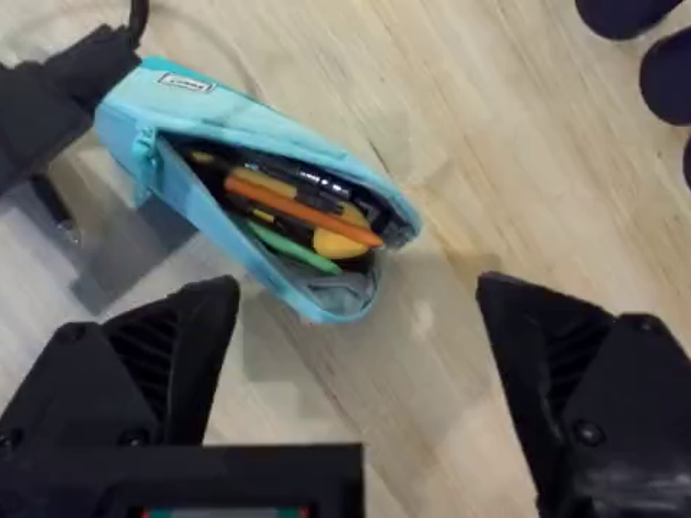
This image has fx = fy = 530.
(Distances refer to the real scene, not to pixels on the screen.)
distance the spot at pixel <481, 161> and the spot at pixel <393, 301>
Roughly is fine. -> Looks like 13 centimeters.
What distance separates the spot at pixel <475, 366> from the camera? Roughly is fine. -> 41 centimeters.
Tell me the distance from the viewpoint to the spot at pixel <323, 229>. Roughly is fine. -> Looks like 36 centimeters.
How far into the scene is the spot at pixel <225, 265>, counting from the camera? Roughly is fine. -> It's about 40 centimeters away.
